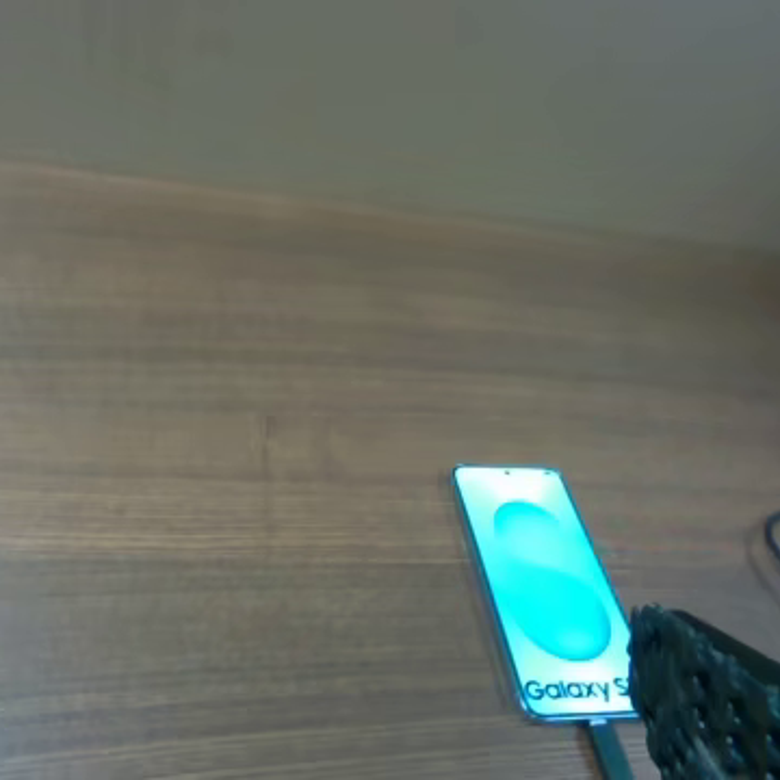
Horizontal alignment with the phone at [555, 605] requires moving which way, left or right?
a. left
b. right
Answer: b. right
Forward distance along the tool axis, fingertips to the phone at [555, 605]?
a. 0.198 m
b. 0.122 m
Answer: a. 0.198 m
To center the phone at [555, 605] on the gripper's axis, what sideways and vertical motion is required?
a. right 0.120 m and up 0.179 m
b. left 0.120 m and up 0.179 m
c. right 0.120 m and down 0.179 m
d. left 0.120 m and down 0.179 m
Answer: c. right 0.120 m and down 0.179 m
